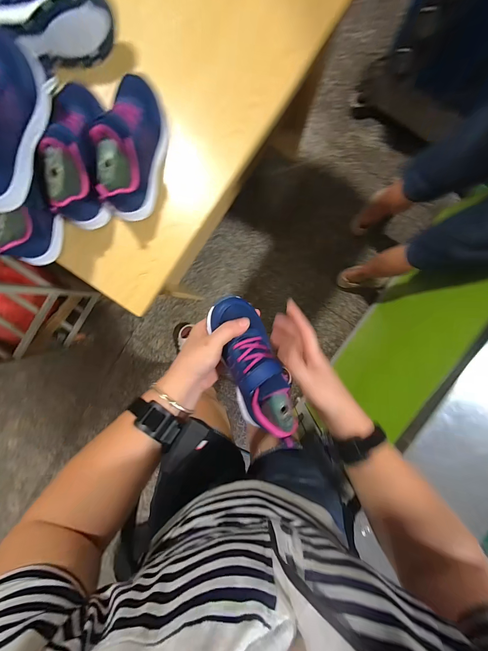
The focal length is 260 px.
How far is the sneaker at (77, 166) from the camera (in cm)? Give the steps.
Opposite edges: (69, 83), (82, 228)
Actual size parallel to the image plane: about 22.3 cm
Apparent size = sqrt((82 - 69)^2 + (228 - 83)^2) = 146 px
Distance from the camera = focal length * actual size / apparent size = 260 * 22.3 / 146 = 39.7 cm
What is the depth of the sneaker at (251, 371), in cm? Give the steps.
Opposite edges: (228, 296), (289, 446)
Actual size parallel to the image plane: about 23.0 cm
Apparent size = sqrt((289 - 228)^2 + (446 - 296)^2) = 162 px
Distance from the camera = focal length * actual size / apparent size = 260 * 23.0 / 162 = 36.9 cm
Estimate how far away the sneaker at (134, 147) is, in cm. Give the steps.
Opposite edges: (125, 75), (142, 220)
Actual size parallel to the image plane: about 22.2 cm
Apparent size = sqrt((142 - 125)^2 + (220 - 75)^2) = 146 px
Distance from the camera = focal length * actual size / apparent size = 260 * 22.2 / 146 = 39.5 cm
